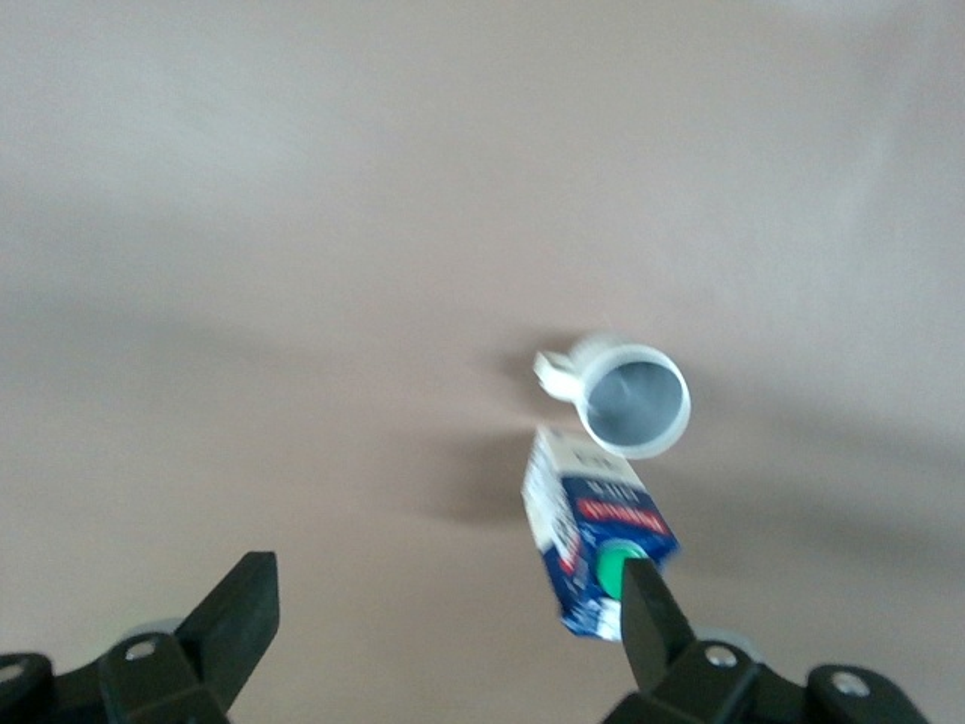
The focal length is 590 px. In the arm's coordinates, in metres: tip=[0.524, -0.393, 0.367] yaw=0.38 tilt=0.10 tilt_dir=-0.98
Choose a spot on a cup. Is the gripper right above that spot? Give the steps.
Cup: pixel (628, 391)
Where the gripper would land: (466, 360)
Offset right in the image ~ 0.147 m
Offset up in the image ~ -0.032 m
Image right, in the arm's axes = (cos(yaw), sin(yaw)) = (cos(0.38), sin(0.38)) = (0.929, 0.371)
Image up, in the arm's axes = (-sin(yaw), cos(yaw)) = (-0.371, 0.929)
Move = offset right * image right + offset up * image up = 0.147 * (0.929, 0.371) + (-0.032) * (-0.371, 0.929) = (0.148, 0.025) m
Target = tip + move = (0.524, -0.393) + (0.148, 0.025) = (0.672, -0.368) m
Distance to move = sqrt(0.148**2 + 0.025**2) = 0.150 m
Lined up (within 0.02 m)? 0.150 >= 0.02, so no
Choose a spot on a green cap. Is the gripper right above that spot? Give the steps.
Green cap: pixel (608, 569)
Where the gripper would land: (466, 360)
Offset right in the image ~ 0.086 m
Offset up in the image ~ -0.097 m
Image right, in the arm's axes = (cos(yaw), sin(yaw)) = (cos(0.38), sin(0.38)) = (0.929, 0.371)
Image up, in the arm's axes = (-sin(yaw), cos(yaw)) = (-0.371, 0.929)
Move = offset right * image right + offset up * image up = 0.086 * (0.929, 0.371) + (-0.097) * (-0.371, 0.929) = (0.116, -0.058) m
Target = tip + move = (0.524, -0.393) + (0.116, -0.058) = (0.640, -0.451) m
Distance to move = sqrt(0.116**2 + (-0.058)**2) = 0.130 m
Lined up (within 0.02 m)? 0.130 >= 0.02, so no
